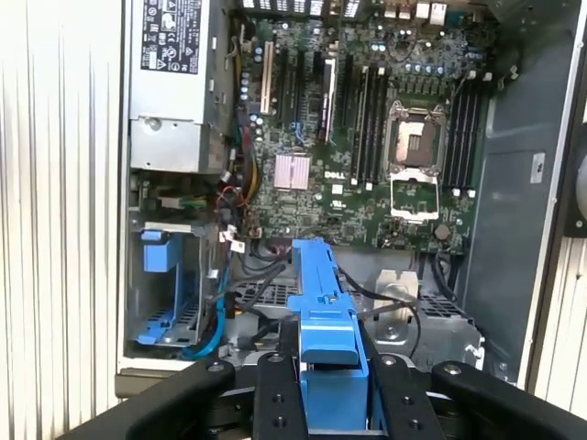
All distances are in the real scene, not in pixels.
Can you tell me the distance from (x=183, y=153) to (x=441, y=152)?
33.4 cm

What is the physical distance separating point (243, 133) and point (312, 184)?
0.12 metres

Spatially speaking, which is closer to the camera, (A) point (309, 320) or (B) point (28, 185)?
(A) point (309, 320)

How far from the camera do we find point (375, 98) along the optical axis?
0.47 meters

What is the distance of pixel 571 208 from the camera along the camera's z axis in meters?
0.52

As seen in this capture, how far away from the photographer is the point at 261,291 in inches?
18.52

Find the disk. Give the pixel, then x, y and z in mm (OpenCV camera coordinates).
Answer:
(322, 303), at (12, 32, 147)

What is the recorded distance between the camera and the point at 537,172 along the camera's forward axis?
37.1 centimetres

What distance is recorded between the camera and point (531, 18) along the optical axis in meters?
0.39

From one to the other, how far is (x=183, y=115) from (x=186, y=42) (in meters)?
0.06

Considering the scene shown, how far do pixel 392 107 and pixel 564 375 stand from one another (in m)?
0.48

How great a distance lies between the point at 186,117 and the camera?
0.33 metres

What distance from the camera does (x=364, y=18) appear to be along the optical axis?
18.02 inches

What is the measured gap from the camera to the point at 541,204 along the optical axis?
356mm

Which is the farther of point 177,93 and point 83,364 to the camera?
point 83,364

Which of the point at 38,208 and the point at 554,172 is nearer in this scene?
the point at 554,172

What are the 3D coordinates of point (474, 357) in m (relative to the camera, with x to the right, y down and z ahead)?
(0.189, 0.139, 0.376)

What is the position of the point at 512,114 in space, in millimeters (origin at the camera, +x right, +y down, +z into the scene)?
(262, -133, 430)
